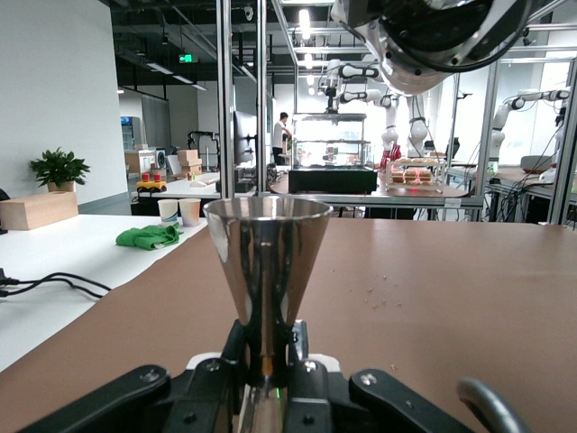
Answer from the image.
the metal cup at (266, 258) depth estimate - 11.4 centimeters
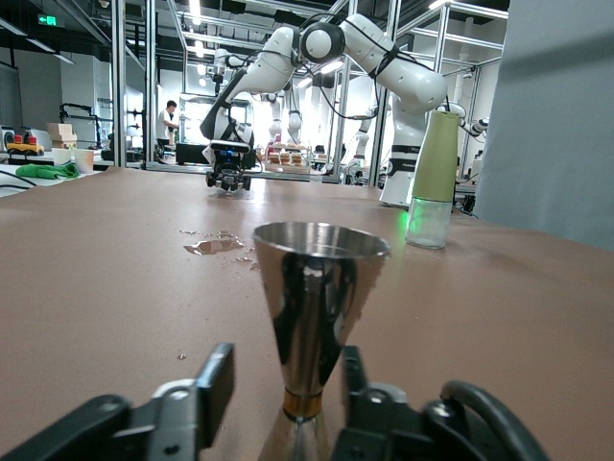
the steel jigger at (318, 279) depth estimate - 12.6 centimeters
